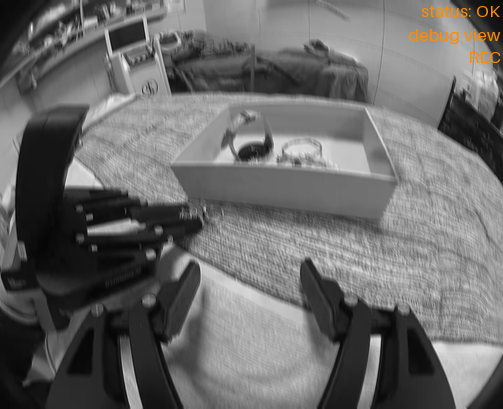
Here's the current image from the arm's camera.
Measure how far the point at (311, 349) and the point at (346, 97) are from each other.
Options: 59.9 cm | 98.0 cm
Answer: 98.0 cm
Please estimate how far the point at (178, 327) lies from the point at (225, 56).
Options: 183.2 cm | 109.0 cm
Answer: 183.2 cm
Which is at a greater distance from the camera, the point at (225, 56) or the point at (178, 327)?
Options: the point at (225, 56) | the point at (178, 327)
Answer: the point at (225, 56)
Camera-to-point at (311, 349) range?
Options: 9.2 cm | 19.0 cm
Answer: 9.2 cm
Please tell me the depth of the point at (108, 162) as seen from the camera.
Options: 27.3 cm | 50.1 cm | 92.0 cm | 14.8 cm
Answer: 27.3 cm
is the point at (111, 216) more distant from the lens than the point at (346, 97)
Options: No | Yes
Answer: No
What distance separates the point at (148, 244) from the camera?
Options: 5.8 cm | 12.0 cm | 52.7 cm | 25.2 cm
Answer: 12.0 cm
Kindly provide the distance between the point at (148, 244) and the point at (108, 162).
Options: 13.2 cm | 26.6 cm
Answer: 26.6 cm
